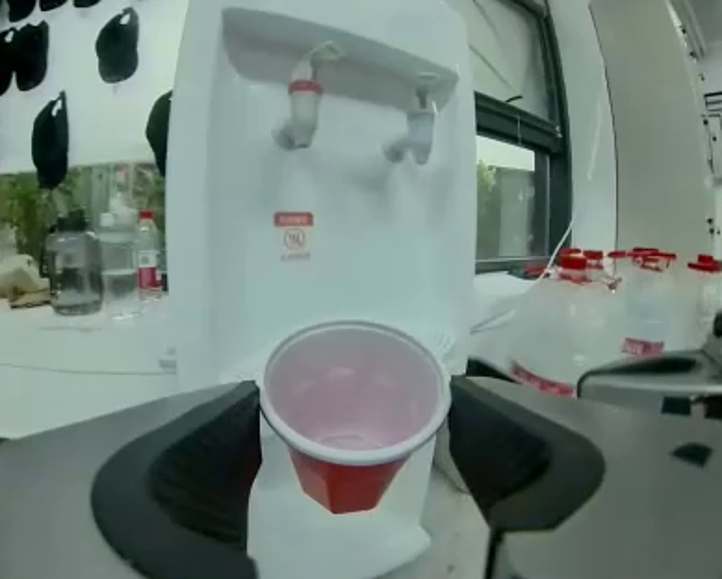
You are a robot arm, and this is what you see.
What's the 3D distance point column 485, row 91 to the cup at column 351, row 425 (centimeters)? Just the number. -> 136.4
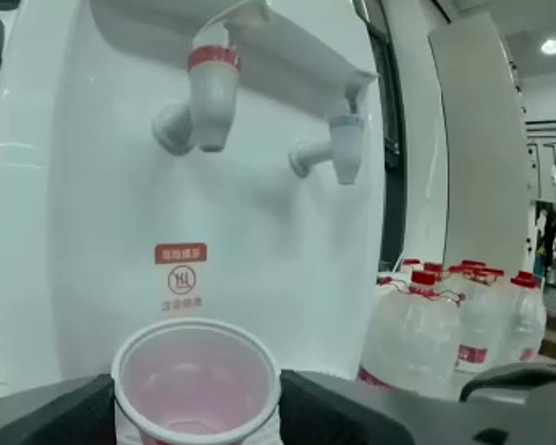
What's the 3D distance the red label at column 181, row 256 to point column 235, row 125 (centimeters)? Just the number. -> 9.9
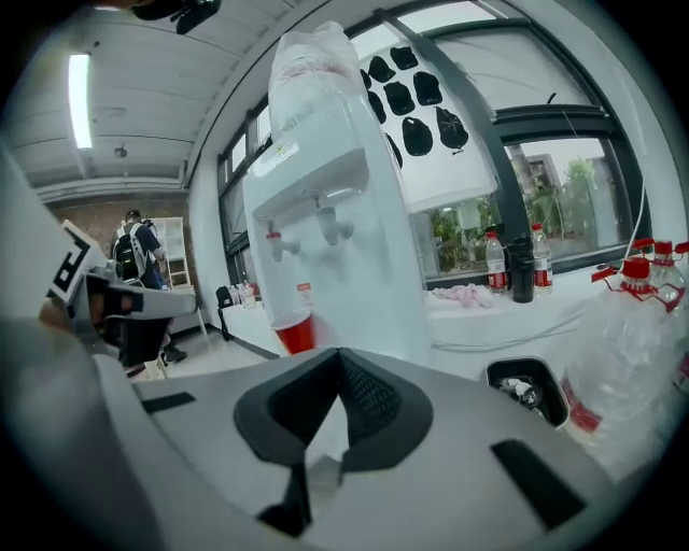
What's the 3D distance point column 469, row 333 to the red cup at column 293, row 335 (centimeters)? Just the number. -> 47.9
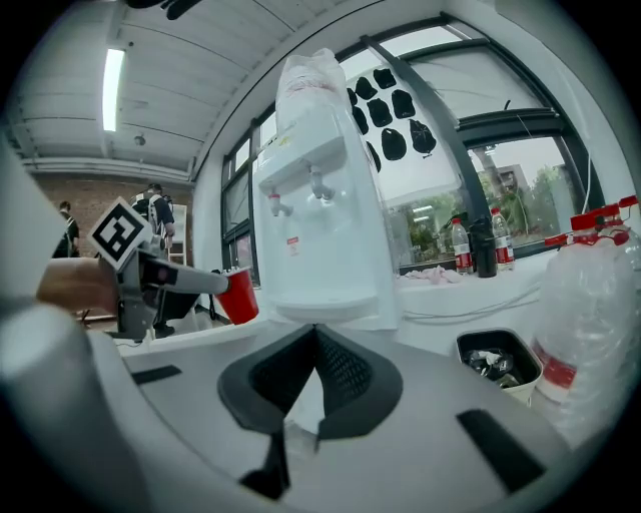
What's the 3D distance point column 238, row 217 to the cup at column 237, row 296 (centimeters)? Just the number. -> 186.2
